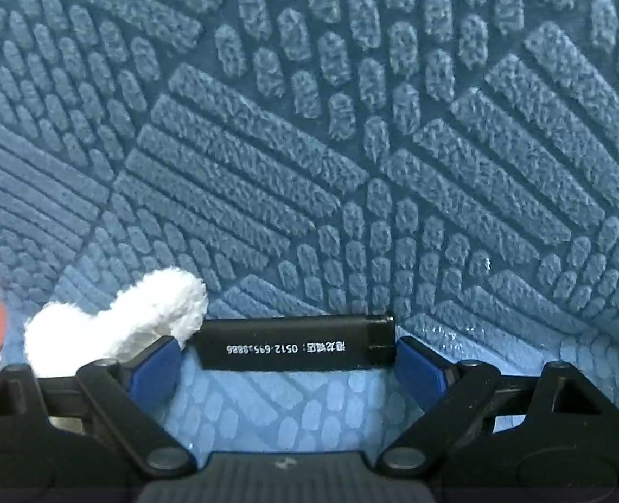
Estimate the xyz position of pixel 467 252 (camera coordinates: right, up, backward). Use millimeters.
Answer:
(53, 0, -126)

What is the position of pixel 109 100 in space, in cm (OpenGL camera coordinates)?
(-6.2, 4.7, -10.6)

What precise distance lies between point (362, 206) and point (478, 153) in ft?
0.128

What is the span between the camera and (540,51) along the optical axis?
0.260 feet

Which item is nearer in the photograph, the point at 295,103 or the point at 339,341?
the point at 295,103

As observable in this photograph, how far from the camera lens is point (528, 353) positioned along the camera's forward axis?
5.79 inches

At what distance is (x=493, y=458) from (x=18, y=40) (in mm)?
165

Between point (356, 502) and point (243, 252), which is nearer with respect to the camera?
point (356, 502)

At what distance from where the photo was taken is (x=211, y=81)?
10.0 cm

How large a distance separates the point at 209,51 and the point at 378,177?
6.0 centimetres

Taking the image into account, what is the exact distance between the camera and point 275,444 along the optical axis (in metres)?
0.136

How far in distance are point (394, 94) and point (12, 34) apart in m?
0.122

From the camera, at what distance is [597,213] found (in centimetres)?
10.6

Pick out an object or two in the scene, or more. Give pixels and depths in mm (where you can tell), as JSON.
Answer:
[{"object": "black lighter-like stick", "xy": [298, 342], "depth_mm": 148}, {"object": "plush", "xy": [119, 318]}]

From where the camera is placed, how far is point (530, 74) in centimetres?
8.4

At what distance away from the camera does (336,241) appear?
0.131m

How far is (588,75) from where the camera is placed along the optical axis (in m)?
0.079

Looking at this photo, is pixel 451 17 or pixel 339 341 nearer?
pixel 451 17
